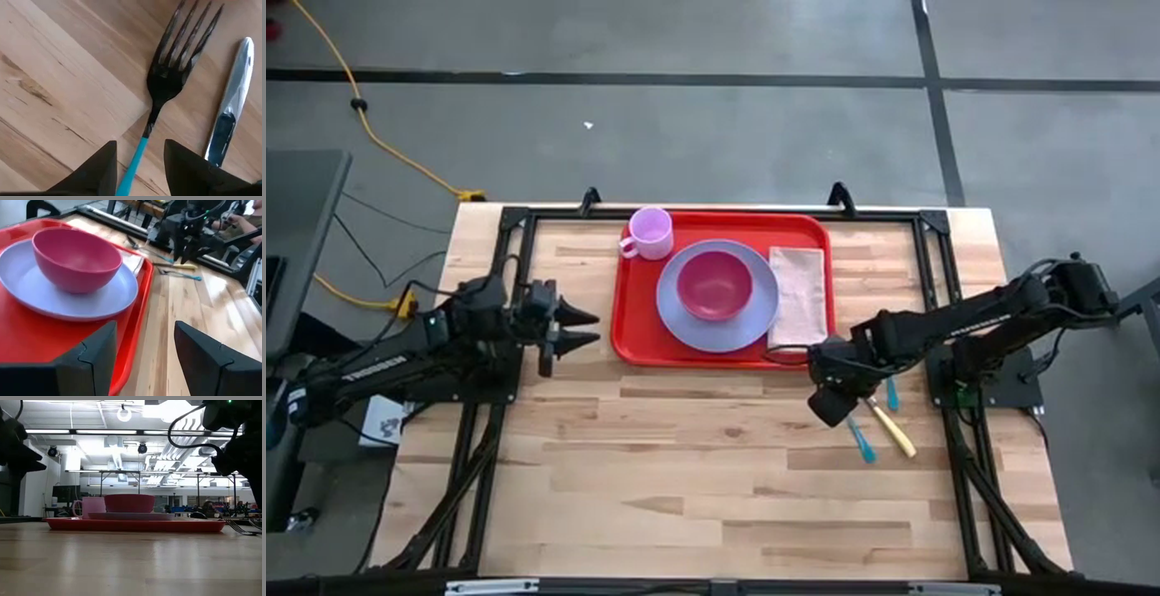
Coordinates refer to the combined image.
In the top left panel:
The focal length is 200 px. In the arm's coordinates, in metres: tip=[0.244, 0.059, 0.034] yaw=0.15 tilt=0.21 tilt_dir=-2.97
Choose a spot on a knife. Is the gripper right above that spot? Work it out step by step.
Knife: pixel (227, 107)
Where the gripper would land: (145, 117)
Offset right in the picture: about 0.055 m
Offset up in the picture: about 0.012 m
Picture right, in the arm's axes = (cos(yaw), sin(yaw)) = (cos(0.15), sin(0.15)) = (0.989, 0.149)
Picture up, in the arm's axes = (-sin(yaw), cos(yaw)) = (-0.149, 0.989)
Move = offset right * picture right + offset up * picture up = 0.055 * (0.989, 0.149) + 0.012 * (-0.149, 0.989) = (0.053, 0.020) m
Target = tip + move = (0.244, 0.059) + (0.053, 0.020) = (0.297, 0.079) m
Length of the move = sqrt(0.053^2 + 0.020^2) = 0.057 m
Lined up (within 0.02 m)? 0.057 >= 0.02, so no
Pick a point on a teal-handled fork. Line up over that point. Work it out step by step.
Teal-handled fork: pixel (170, 74)
Where the gripper would land: (145, 117)
Offset right in the picture: about 0.015 m
Offset up in the picture: about 0.032 m
Picture right, in the arm's axes = (cos(yaw), sin(yaw)) = (cos(0.15), sin(0.15)) = (0.989, 0.149)
Picture up, in the arm's axes = (-sin(yaw), cos(yaw)) = (-0.149, 0.989)
Move = offset right * picture right + offset up * picture up = 0.015 * (0.989, 0.149) + 0.032 * (-0.149, 0.989) = (0.010, 0.034) m
Target = tip + move = (0.244, 0.059) + (0.010, 0.034) = (0.254, 0.093) m
Length of the move = sqrt(0.010^2 + 0.034^2) = 0.035 m
Lined up already (within 0.02 m)? 0.035 >= 0.02, so no
